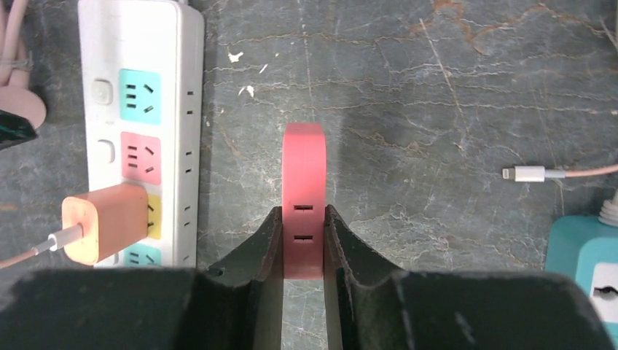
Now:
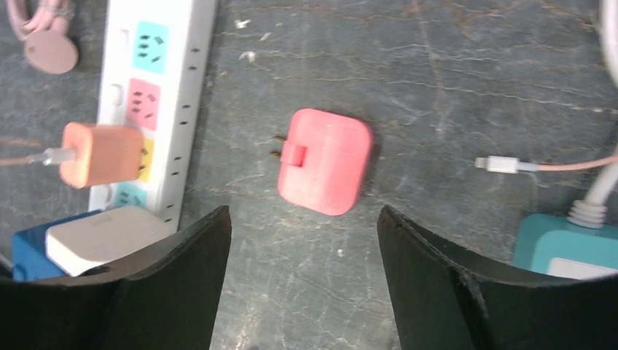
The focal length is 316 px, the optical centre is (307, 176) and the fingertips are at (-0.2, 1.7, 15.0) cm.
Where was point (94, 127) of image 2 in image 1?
[92, 195]
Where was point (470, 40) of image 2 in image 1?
[483, 55]
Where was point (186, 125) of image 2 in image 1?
[191, 172]
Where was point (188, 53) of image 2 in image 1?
[183, 98]
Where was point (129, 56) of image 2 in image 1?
[115, 108]
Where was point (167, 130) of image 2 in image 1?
[172, 182]
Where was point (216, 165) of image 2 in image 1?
[227, 207]
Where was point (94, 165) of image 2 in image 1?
[103, 237]
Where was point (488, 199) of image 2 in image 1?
[517, 208]
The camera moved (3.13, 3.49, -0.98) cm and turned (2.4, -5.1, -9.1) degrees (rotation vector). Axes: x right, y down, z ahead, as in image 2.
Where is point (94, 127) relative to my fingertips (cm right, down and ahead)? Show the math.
In image 1: (92, 195)
Lens distortion: small
Corrected for the turn = (92, 195) rotated by (-2.4, 5.1, 9.1) degrees = (129, 177)
Disparity in y = 177 - 127 = 50 px
Pixels from centre = 177 - 176 = 1 px
Depth = (focal length * move down - pixels from centre * move ahead) / disparity = (316 * 3.49 - 1 * (-0.98)) / 50 = (1102.84 - (-0.98)) / 50 = 1103.82 / 50 = 22.1 cm
Right of the camera ≈ -15.1 cm
Down from the camera ≈ -3.4 cm
Offset = (right, down, depth) - fingertips = (-15.1, -3.4, 22.1) - (-0.2, 1.7, 15.0) = (-14.9, -5.1, 7.1) cm
If I closed now, would that point be between the fingertips? no
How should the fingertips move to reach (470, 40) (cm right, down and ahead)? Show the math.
In image 1: (483, 55)
Lens distortion: small
Corrected for the turn = (483, 55) rotated by (-2.4, 5.1, 9.1) degrees = (536, 96)
Disparity in x = 536 - 470 = 66 px
Pixels from centre = 536 - 307 = 229 px
Depth = (focal length * move right - pixels from centre * move ahead) / disparity = (316 * 3.13 - 229 * (-0.98)) / 66 = (989.08 - (-224.42)) / 66 = 1213.5 / 66 = 18.4 cm
Right of the camera = (x - centre x) * depth / focal length = (470 - 307) * 18.4 / 316 = 9.5 cm
Down from the camera = (y - centre y) * depth / focal length = (40 - 176) * 18.4 / 316 = -7.9 cm
Offset = (right, down, depth) - fingertips = (9.5, -7.9, 18.4) - (-0.2, 1.7, 15.0) = (9.7, -9.6, 3.4) cm
If I closed now, would that point be between the fingertips? no
